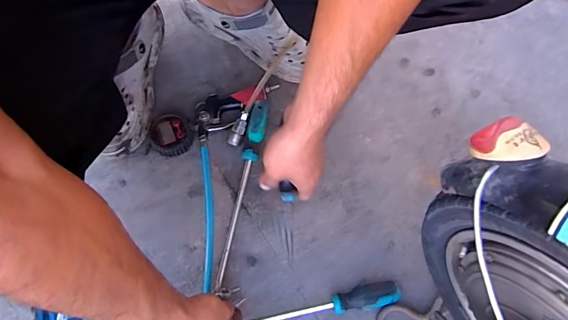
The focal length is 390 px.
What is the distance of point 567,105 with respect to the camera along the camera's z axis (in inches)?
27.79

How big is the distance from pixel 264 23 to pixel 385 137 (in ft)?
0.919

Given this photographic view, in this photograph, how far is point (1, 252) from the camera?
0.238 m

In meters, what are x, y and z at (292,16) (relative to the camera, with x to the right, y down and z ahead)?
(0.012, -0.200, 0.545)

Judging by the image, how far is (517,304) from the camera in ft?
1.185

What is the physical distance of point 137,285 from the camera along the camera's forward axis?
1.143 ft

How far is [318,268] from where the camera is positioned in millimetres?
610

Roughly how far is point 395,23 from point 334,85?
0.259 feet

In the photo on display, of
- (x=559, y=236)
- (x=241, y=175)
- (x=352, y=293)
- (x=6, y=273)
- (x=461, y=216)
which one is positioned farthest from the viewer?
(x=241, y=175)

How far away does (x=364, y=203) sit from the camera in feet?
2.118

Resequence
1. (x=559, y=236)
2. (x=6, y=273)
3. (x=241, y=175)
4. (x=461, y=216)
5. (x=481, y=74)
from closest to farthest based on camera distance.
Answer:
(x=6, y=273), (x=559, y=236), (x=461, y=216), (x=241, y=175), (x=481, y=74)

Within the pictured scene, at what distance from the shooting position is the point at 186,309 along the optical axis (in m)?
0.415

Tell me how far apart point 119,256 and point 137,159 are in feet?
1.197

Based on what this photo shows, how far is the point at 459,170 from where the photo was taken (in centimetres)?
37.5

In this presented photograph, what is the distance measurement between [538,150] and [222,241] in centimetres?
45.0

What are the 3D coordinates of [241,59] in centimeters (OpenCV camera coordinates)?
(-7.9, -18.4, 72.0)

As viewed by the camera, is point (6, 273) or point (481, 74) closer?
point (6, 273)

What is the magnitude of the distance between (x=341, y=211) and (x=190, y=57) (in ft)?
1.295

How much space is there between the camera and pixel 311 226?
0.635 m

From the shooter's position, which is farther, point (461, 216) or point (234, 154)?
point (234, 154)

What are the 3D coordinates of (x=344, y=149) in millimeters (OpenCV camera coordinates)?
(104, -19, 674)

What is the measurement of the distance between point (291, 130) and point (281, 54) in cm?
27.9

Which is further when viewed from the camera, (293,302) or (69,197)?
(293,302)
